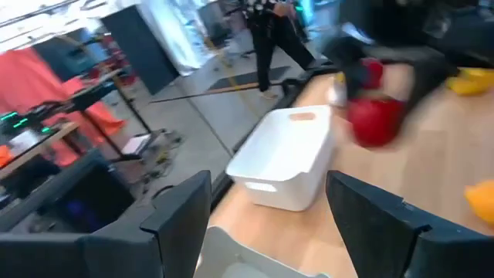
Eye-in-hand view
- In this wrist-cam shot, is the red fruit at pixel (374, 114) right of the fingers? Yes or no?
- yes
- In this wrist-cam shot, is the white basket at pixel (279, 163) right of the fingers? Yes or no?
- yes
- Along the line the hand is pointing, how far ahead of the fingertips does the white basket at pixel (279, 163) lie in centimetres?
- About 37.8 cm along the axis.
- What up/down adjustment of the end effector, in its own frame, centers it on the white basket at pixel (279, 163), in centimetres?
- Go 16.5 cm down.
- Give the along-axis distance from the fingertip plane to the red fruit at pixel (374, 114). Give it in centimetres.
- Roughly 16.7 cm.
